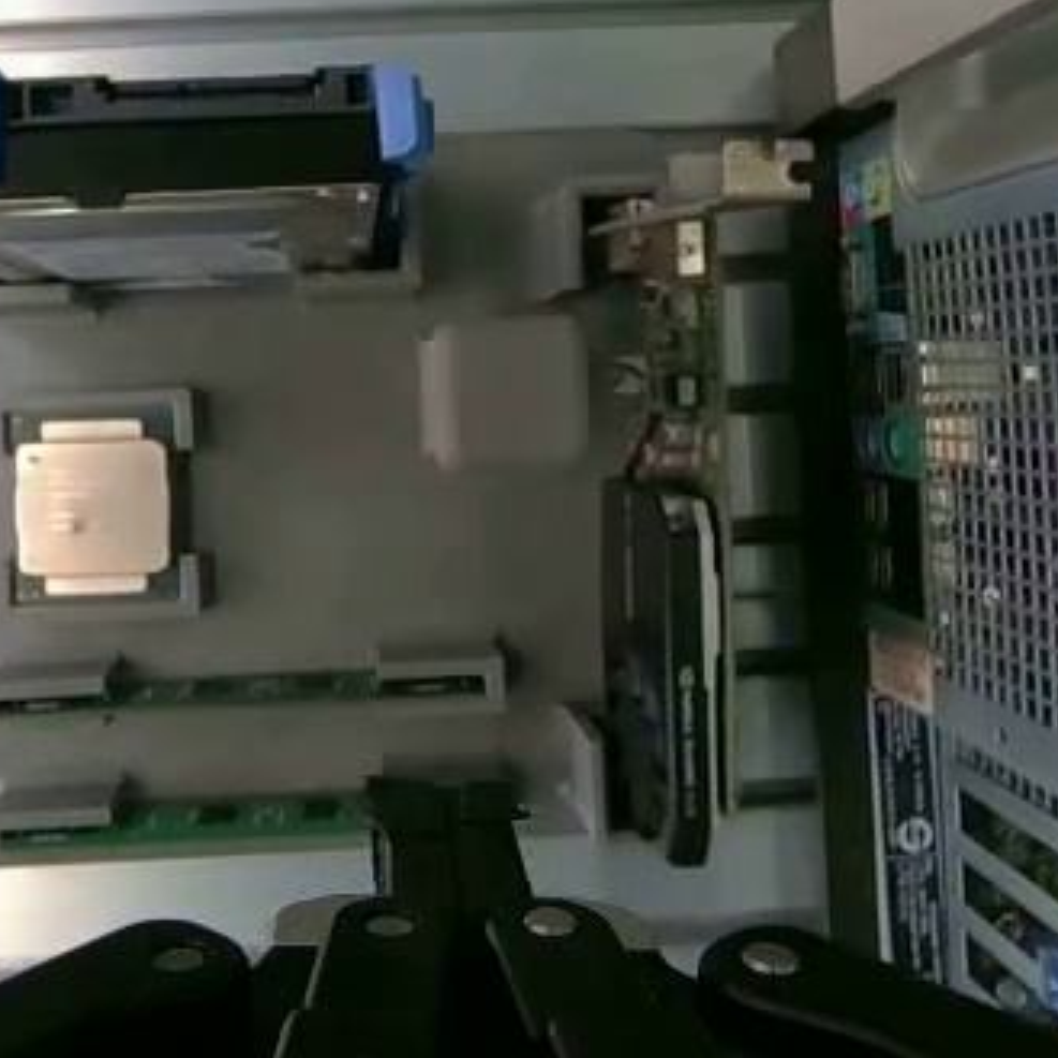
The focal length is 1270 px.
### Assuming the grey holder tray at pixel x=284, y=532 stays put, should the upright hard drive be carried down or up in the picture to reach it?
down

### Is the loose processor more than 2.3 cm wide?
yes

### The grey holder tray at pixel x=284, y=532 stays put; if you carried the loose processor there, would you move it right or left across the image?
right

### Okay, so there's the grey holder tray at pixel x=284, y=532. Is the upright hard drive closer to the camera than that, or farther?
closer

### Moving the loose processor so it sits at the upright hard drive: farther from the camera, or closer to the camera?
closer

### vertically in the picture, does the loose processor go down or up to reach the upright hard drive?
up

